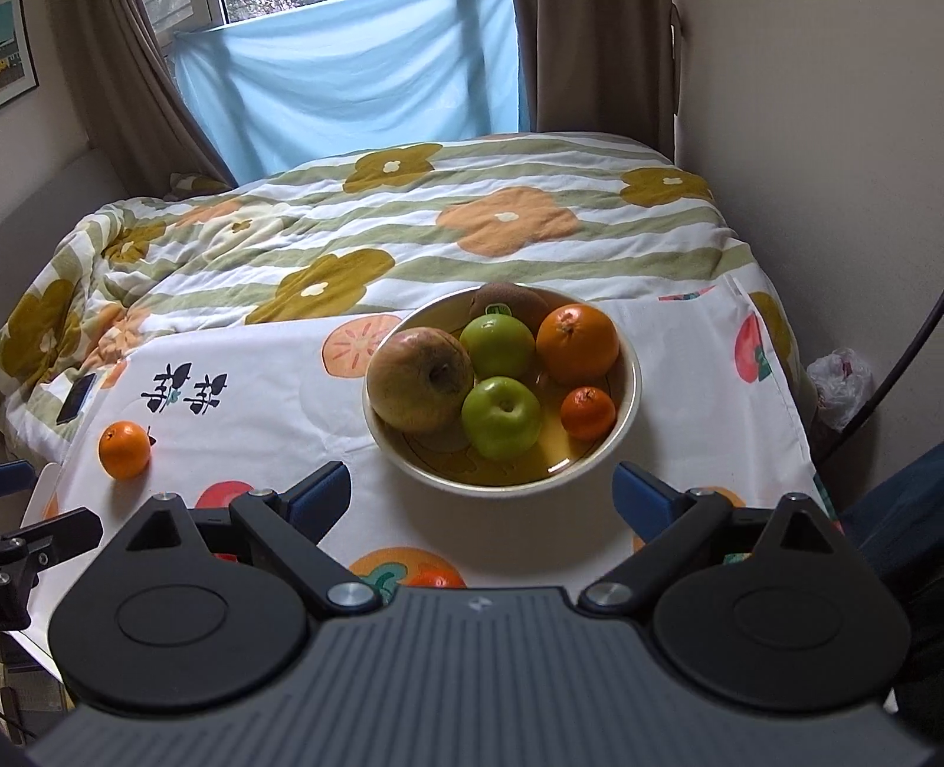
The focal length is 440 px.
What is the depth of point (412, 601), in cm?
5.6
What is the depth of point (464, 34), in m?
1.21
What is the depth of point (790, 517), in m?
0.07
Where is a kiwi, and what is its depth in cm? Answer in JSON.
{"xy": [508, 301], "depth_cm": 34.6}
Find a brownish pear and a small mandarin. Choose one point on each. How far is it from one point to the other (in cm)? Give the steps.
Brownish pear: at (421, 381), depth ≈ 27.4 cm
Small mandarin: at (587, 412), depth ≈ 28.0 cm
Offset across the image ≈ 10.9 cm
Depth offset = 28.0 − 27.4 = 0.6 cm
Total distance = √(offset across the image² + depth offset²) = √(10.9² + 0.6²) = 10.9 cm
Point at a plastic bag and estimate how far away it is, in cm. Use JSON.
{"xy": [841, 383], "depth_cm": 59.2}
